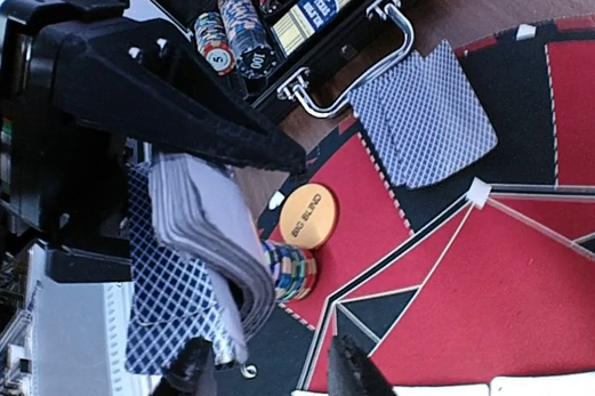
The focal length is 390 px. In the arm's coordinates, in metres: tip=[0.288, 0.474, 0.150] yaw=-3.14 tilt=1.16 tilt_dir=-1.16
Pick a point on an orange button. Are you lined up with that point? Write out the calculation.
Orange button: at (307, 216)
Going straight down, the gripper lands at: (437, 349)
Gap right in the image ≈ -0.076 m
Gap up in the image ≈ 0.102 m
Image right, in the arm's axes = (cos(yaw), sin(yaw)) = (cos(-3.14), sin(-3.14)) = (-1.000, -0.002)
Image up, in the arm's axes = (-sin(yaw), cos(yaw)) = (0.002, -1.000)
Move = gap right × image right + gap up × image up = -0.076 × (-1.000, -0.002) + 0.102 × (0.002, -1.000) = (0.076, -0.102) m
Target = tip + move = (0.288, 0.474) + (0.076, -0.102) = (0.364, 0.372) m
Distance to move = √(0.076² + (-0.102)²) = 0.127 m
Lined up (within 0.02 m)? 0.127 ≥ 0.02, so no
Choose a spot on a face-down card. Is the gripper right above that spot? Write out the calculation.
Face-down card: at (422, 114)
Going straight down, the gripper lands at: (437, 349)
Gap right in the image ≈ 0.022 m, after correcting for the viewing angle (in raw pixels, the point is left of the landing spot)
Gap up in the image ≈ 0.137 m
Image right, in the arm's axes = (cos(yaw), sin(yaw)) = (cos(-3.14), sin(-3.14)) = (-1.000, -0.002)
Image up, in the arm's axes = (-sin(yaw), cos(yaw)) = (0.002, -1.000)
Move = gap right × image right + gap up × image up = 0.022 × (-1.000, -0.002) + 0.137 × (0.002, -1.000) = (-0.022, -0.137) m
Target = tip + move = (0.288, 0.474) + (-0.022, -0.137) = (0.266, 0.337) m
Distance to move = √((-0.022)² + (-0.137)²) = 0.139 m
Lined up (within 0.02 m)? 0.139 ≥ 0.02, so no
